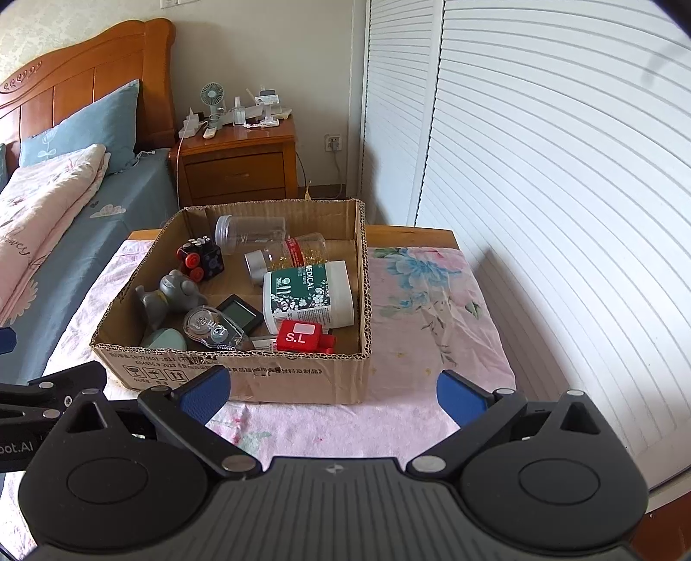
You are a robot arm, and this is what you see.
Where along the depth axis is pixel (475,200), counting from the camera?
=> 21.5 inches.
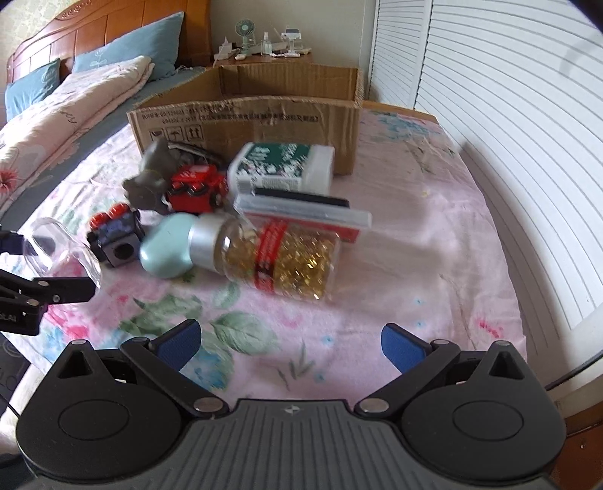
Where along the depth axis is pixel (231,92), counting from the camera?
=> 17.2 inches.
